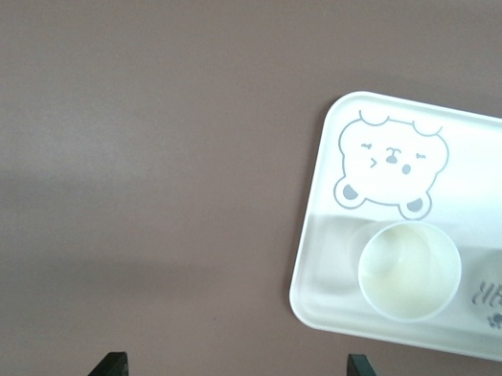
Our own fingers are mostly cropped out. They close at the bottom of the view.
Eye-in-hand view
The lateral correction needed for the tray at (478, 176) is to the right.
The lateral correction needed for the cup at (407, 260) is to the right.
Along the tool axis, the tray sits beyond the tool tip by 19.0 cm.
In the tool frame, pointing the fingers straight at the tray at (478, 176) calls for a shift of 21.3 cm right and 10.0 cm up.
